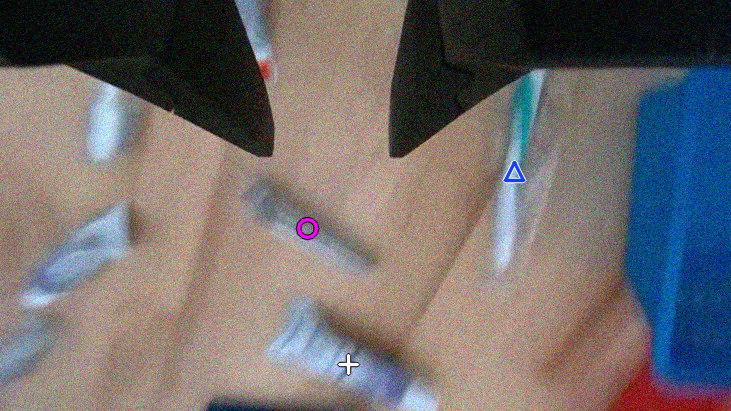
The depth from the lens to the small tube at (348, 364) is two hundred millimetres.
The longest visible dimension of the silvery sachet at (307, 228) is seventy-seven millimetres.
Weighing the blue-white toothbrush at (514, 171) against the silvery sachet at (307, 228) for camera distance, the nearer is the blue-white toothbrush.
